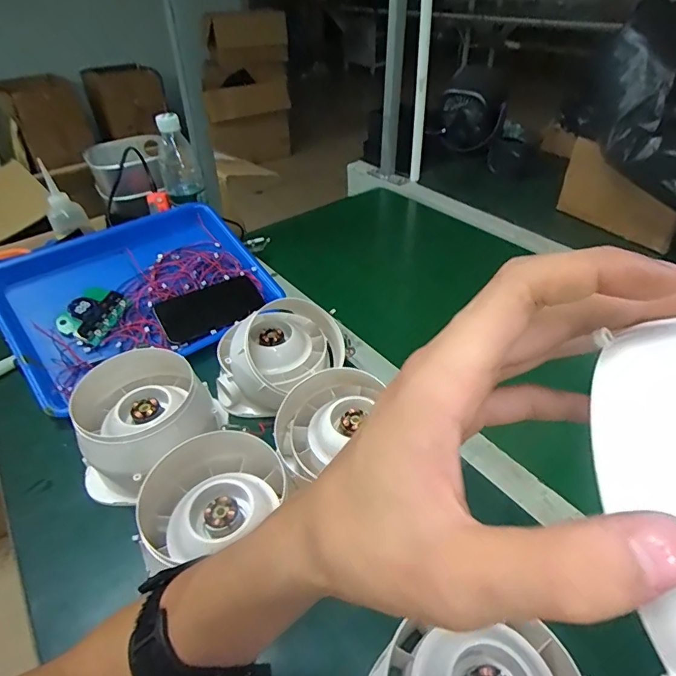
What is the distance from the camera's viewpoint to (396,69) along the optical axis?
0.904 m

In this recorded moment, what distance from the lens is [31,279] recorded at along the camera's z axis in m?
0.611

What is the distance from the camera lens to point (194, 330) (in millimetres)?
659

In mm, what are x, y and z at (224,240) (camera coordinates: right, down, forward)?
(-184, -157, 731)

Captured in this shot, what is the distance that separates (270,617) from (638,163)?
0.747 metres

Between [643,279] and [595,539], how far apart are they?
0.072m

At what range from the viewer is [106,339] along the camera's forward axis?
0.588 meters

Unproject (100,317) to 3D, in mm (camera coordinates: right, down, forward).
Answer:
(-317, -28, 605)

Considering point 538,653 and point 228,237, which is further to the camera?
point 228,237

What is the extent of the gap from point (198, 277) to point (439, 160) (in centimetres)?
76.4

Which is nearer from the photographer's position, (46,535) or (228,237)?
(46,535)

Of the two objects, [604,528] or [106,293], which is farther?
[106,293]

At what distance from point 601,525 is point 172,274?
65.3 cm

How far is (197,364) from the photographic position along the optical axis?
22.90 inches

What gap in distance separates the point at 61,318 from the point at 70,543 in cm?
29.7

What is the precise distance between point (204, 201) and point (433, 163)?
0.653 meters

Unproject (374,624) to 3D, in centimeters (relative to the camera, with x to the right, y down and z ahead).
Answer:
(2.7, 21.5, 34.0)

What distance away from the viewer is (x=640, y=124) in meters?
0.662

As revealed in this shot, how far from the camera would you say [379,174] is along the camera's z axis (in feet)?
3.456

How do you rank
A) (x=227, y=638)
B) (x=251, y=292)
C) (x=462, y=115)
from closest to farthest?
(x=227, y=638) → (x=251, y=292) → (x=462, y=115)

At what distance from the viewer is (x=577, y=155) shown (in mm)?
829

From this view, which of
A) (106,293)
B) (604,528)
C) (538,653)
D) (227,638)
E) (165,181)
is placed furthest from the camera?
(165,181)

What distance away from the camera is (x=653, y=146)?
635 millimetres
